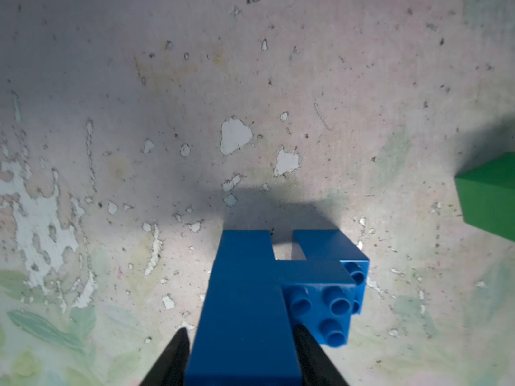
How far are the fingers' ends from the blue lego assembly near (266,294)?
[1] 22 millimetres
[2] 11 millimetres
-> [1] 22 millimetres
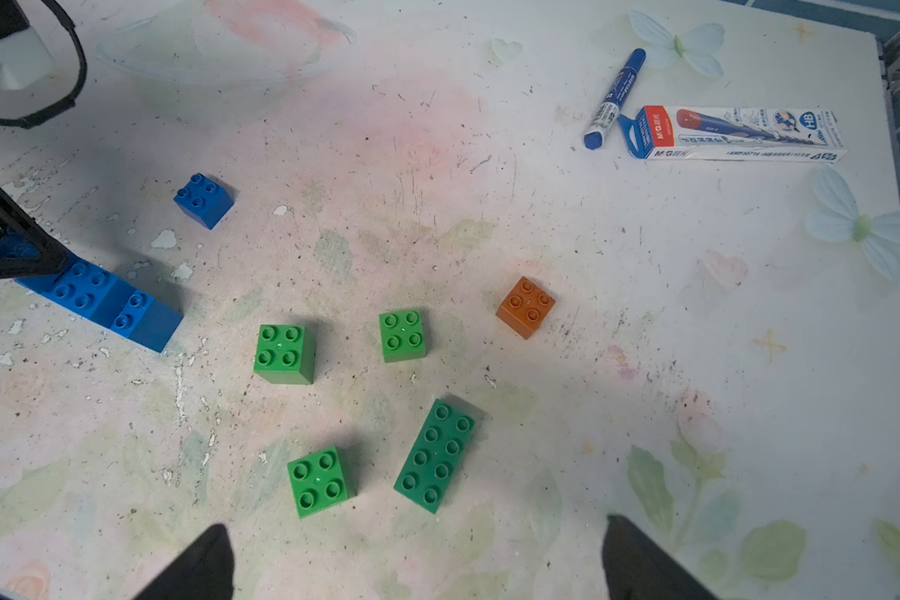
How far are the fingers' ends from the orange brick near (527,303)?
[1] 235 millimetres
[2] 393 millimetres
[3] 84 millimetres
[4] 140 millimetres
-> [1] 235 millimetres
